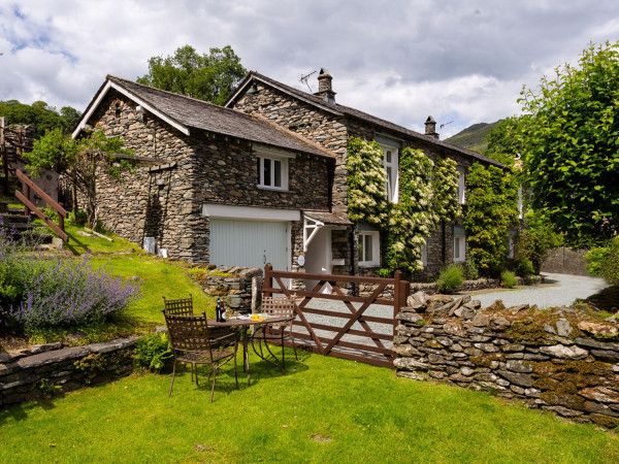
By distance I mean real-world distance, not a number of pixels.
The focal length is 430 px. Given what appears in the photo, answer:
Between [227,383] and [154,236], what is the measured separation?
318 inches

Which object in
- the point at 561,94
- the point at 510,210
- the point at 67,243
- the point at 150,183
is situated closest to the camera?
the point at 561,94

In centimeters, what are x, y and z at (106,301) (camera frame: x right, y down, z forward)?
(-321, 110, 685)

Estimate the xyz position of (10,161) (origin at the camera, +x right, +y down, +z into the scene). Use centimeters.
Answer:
(-1126, -266, 1630)

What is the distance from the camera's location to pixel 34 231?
9.99m

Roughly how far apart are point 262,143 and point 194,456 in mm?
10418

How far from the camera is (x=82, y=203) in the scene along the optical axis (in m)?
16.4

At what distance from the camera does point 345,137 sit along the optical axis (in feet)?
52.1

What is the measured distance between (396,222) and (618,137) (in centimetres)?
1061

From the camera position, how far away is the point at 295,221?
15.0 m

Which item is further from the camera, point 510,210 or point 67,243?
point 510,210

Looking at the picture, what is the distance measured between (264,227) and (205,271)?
3.74 metres

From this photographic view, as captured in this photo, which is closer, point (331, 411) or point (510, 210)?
point (331, 411)

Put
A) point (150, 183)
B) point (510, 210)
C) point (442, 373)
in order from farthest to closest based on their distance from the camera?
point (510, 210) → point (150, 183) → point (442, 373)

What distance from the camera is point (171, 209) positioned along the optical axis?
12.7 meters

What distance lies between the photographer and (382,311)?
13156 mm

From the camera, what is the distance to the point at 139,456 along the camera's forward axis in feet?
14.0

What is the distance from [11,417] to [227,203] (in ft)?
28.1

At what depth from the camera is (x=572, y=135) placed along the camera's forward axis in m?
7.29

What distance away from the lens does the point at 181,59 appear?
32.0 m

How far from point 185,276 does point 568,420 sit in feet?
27.5

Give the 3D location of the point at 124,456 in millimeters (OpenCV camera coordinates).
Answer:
(-1821, 2206, 4250)

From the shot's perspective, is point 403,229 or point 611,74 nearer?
point 611,74
